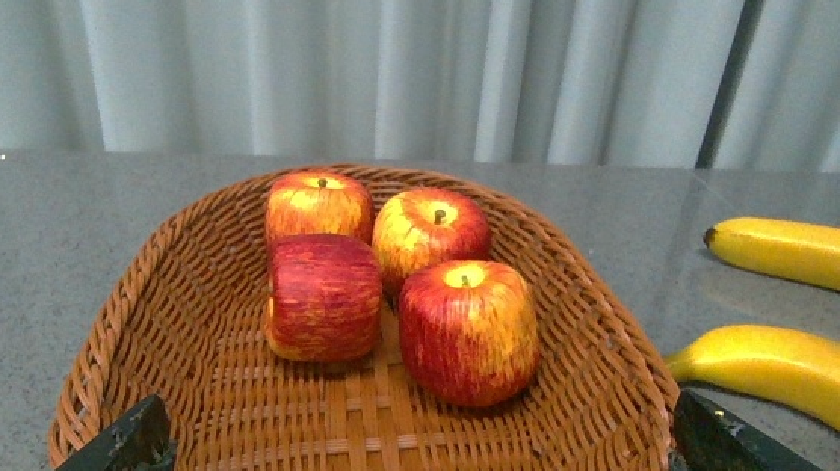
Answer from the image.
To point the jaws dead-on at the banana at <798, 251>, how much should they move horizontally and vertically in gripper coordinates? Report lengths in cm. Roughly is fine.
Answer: It's 31 cm to the right and 13 cm down.
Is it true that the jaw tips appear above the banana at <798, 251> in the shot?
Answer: No.
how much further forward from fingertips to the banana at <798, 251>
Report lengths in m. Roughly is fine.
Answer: The banana at <798, 251> is 0.30 m ahead.
